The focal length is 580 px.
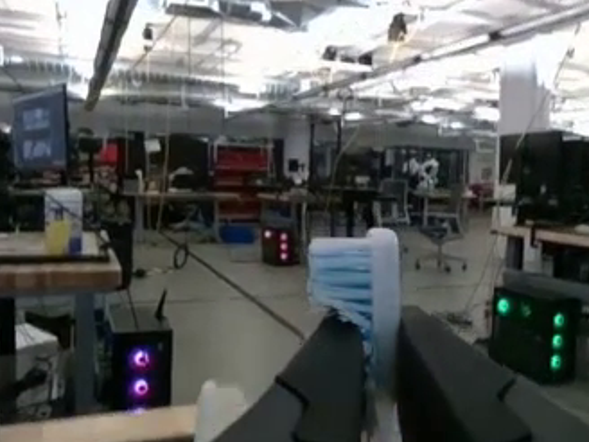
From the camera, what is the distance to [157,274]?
17.774ft

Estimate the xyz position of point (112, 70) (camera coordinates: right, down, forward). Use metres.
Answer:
(-1.804, -1.490, 5.913)

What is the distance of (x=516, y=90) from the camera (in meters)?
5.250

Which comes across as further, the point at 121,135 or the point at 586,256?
the point at 121,135

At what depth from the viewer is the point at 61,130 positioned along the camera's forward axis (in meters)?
2.809

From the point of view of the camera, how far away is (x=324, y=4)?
547.6 centimetres

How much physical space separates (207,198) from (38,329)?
3.206 meters

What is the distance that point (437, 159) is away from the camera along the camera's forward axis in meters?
5.924

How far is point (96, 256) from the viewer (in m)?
1.805

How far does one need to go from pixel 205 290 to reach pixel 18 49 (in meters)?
2.967

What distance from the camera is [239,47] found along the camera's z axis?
235.89 inches

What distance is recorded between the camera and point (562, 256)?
135.12 inches

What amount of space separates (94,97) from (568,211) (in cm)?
451.6

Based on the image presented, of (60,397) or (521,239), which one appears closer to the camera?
(60,397)

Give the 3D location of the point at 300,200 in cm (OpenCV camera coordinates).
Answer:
(7.4, -21.8, 618.8)

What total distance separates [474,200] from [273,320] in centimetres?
277.5

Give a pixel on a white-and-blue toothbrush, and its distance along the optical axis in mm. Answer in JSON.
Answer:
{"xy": [356, 295], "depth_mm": 98}

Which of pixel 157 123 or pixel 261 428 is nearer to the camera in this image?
pixel 261 428
